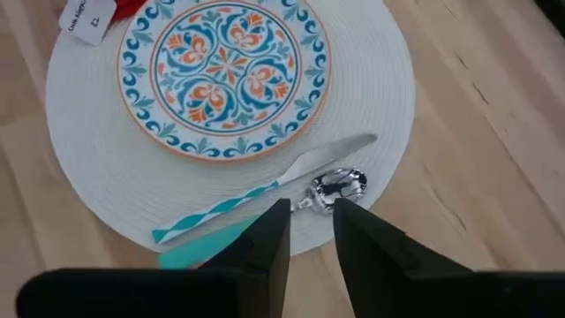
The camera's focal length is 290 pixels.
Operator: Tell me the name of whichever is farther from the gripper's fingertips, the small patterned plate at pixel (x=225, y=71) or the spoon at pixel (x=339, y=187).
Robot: the small patterned plate
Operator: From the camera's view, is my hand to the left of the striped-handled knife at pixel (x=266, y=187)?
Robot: no
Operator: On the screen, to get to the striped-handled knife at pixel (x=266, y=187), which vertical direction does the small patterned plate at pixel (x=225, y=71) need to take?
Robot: down
